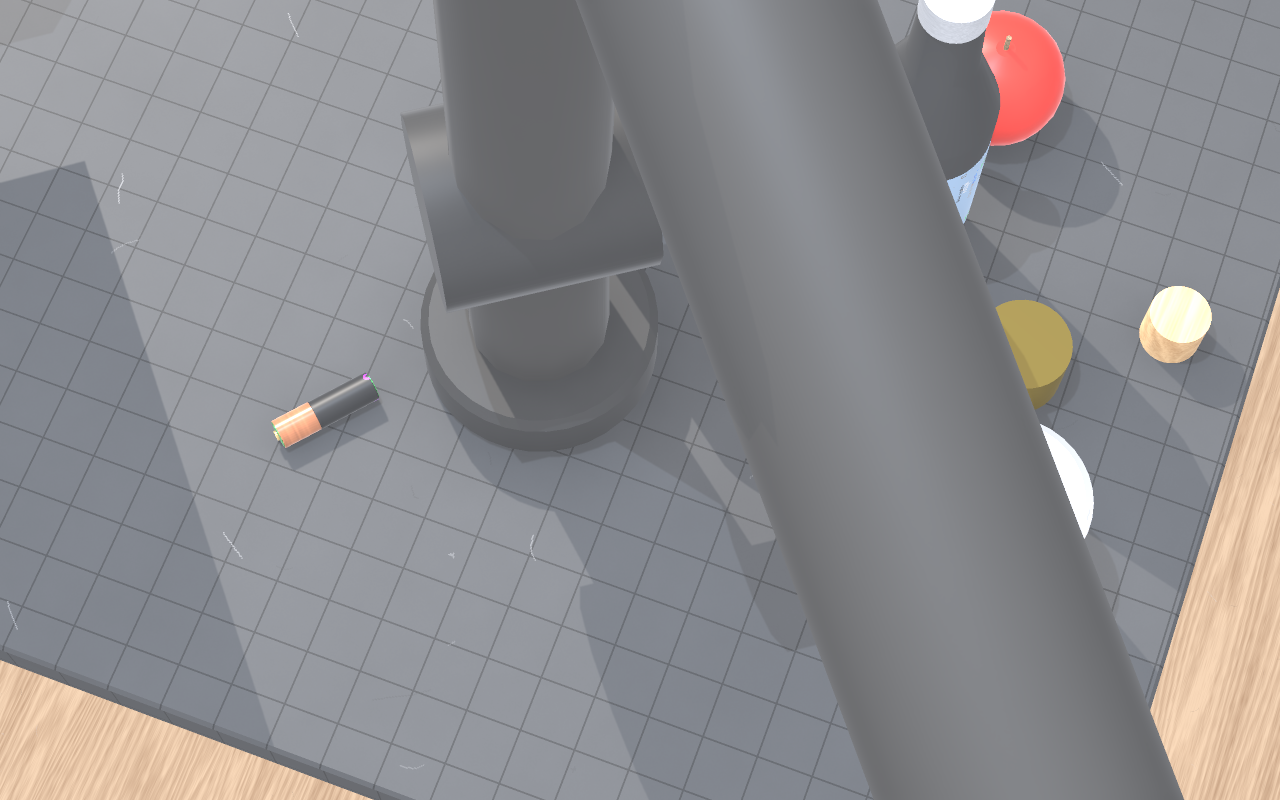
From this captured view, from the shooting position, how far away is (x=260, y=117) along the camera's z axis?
127.0cm

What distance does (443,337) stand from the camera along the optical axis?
1.19m

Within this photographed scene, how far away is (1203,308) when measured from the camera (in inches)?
47.72

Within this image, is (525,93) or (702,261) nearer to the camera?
(702,261)

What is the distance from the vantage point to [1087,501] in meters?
1.09

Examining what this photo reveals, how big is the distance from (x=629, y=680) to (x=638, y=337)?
158mm

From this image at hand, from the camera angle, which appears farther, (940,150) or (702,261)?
(940,150)

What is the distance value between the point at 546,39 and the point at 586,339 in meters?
0.33

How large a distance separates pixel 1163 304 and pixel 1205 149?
10.3 cm

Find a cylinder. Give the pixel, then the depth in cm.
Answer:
(1175, 324), 120.9 cm

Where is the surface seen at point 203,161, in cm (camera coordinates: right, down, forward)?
(-21.4, -11.7, 126.1)

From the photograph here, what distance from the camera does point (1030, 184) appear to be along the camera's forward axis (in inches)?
49.71

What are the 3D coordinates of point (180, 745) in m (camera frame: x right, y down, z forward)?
(-0.323, 0.243, 1.810)

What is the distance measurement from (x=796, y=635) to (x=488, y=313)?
0.21 meters

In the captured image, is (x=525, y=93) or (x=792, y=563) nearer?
(x=792, y=563)

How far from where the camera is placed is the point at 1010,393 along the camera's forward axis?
56.3 centimetres

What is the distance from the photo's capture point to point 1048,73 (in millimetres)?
1225

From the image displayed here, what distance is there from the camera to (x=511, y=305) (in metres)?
1.10
